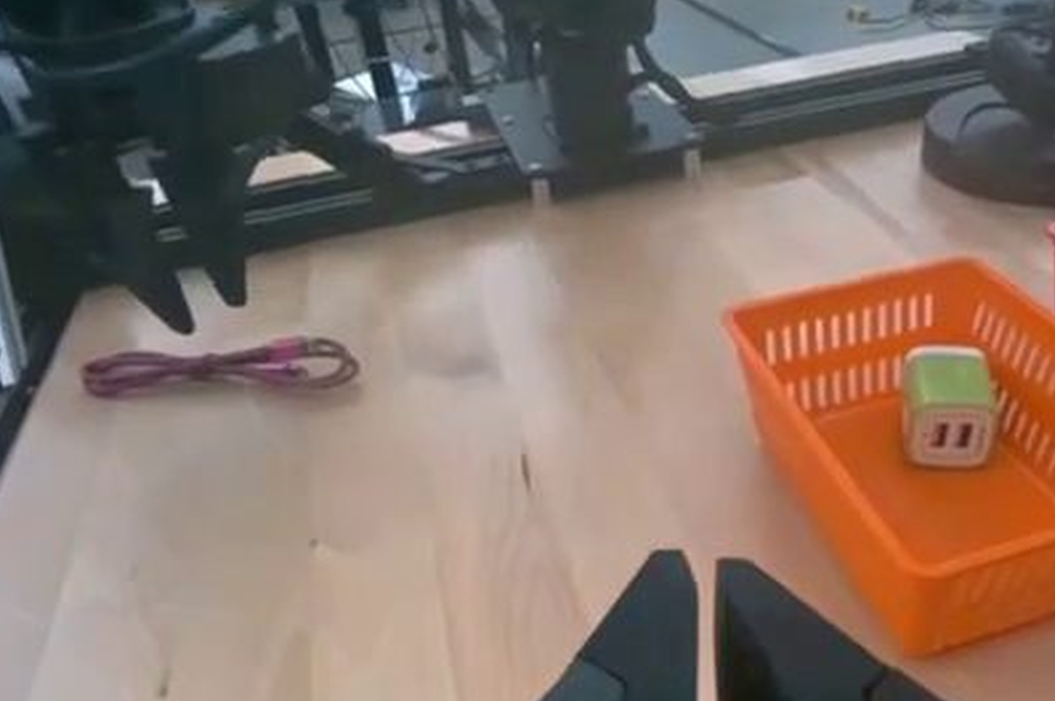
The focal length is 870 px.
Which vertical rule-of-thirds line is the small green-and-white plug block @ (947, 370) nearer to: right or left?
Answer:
Right.
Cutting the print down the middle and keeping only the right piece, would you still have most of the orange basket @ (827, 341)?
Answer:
Yes.
